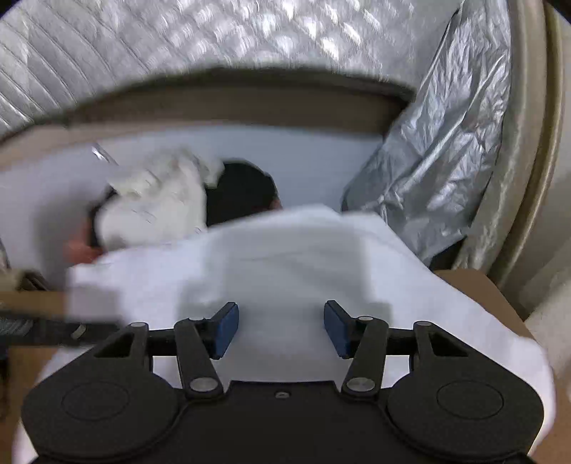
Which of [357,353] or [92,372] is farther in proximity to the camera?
[357,353]

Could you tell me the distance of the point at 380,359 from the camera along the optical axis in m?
0.07

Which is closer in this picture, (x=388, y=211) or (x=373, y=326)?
(x=373, y=326)

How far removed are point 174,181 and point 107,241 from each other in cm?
14.7

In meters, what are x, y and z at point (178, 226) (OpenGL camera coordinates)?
(-0.147, 0.027, -0.361)

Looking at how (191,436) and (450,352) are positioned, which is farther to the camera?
(450,352)

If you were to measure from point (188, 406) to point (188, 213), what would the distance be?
34.5 cm

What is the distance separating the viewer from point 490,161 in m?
0.58

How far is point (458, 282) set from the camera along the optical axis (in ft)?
1.47

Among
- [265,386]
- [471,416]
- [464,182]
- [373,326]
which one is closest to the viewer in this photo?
[471,416]

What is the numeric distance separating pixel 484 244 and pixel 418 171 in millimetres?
353

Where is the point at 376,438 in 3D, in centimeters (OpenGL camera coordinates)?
(1.8, -3.8, -4.0)

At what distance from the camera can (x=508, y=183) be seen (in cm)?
59.0

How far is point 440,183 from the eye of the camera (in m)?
0.63

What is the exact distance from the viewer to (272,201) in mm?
413

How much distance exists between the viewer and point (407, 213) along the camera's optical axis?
2.159ft

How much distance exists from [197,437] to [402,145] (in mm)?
741

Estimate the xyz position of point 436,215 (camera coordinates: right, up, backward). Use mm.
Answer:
(428, 84, -666)

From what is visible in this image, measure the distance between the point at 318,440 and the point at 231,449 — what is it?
1.6cm

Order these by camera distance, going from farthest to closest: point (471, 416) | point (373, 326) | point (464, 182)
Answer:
point (464, 182)
point (373, 326)
point (471, 416)

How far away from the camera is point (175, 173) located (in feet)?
1.33

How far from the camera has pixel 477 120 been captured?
0.54 meters

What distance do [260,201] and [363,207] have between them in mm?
414
